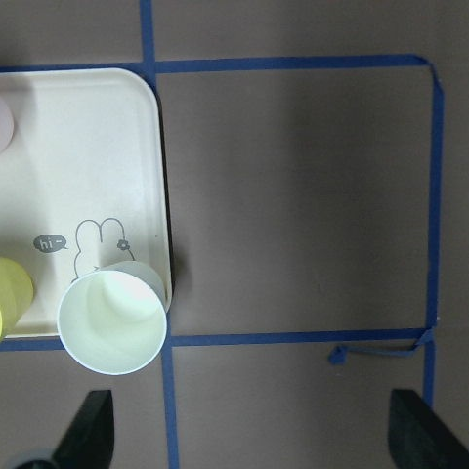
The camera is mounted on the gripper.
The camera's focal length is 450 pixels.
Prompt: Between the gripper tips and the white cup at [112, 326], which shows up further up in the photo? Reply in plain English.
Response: The white cup at [112, 326] is further up in the photo.

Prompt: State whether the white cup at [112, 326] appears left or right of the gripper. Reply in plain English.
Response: In the photo, the white cup at [112, 326] is found to the left of the gripper.

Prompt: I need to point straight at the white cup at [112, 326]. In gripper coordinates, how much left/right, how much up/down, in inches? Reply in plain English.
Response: The sideways and vertical offset from the gripper's axis to the white cup at [112, 326] is 4.1 inches left and 1.7 inches down.

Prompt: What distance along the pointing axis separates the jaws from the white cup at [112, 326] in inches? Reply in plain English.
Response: The forward distance from the fingertips along the gripper's axis to the white cup at [112, 326] is 8.6 inches.

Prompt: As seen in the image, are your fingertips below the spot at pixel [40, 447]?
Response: No.

